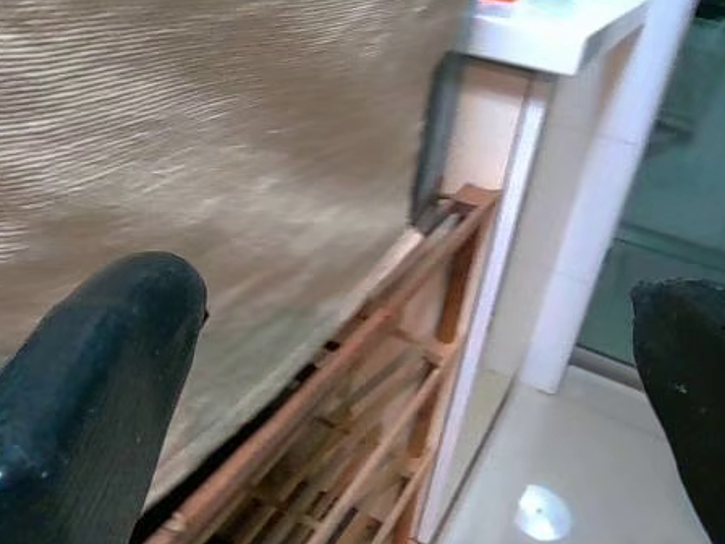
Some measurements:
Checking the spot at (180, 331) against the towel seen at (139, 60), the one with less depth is the spot at (180, 331).
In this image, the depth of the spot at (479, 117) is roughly 60.1 cm.
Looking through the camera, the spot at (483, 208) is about 61.3 cm away.
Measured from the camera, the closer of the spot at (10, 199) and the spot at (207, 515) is the spot at (10, 199).
